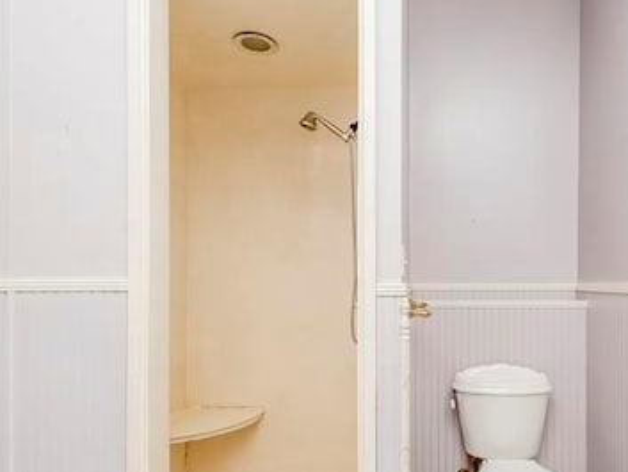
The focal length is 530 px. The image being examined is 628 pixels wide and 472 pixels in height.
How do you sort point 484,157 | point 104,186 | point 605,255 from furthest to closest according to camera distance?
point 484,157
point 605,255
point 104,186

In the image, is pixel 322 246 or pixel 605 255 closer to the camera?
pixel 605 255

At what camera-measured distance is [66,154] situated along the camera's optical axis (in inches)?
64.4

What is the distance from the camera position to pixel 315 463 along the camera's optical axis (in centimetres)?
257

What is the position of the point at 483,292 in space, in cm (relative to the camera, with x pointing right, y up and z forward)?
(76, -26, 230)

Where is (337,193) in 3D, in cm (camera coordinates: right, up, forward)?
(13, 21, 267)

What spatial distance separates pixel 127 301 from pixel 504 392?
4.73ft

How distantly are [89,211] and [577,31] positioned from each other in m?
2.12

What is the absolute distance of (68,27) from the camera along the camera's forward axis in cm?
165

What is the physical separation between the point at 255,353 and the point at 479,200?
1332 mm

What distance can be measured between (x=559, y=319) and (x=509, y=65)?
1.15 metres

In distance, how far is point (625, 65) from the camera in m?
1.86

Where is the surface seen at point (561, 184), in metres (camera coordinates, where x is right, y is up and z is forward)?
(1.11, 0.23, 2.29)

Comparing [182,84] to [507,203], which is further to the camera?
[182,84]

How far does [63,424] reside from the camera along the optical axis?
61.7 inches

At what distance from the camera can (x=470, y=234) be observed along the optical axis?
2328mm

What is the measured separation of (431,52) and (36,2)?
1525 millimetres

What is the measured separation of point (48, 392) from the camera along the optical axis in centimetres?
158

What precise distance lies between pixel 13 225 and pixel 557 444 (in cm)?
223

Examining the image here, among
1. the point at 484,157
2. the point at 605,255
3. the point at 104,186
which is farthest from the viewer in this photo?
the point at 484,157

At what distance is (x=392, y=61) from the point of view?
155 centimetres

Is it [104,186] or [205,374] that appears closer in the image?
[104,186]

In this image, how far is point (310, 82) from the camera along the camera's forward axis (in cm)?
268
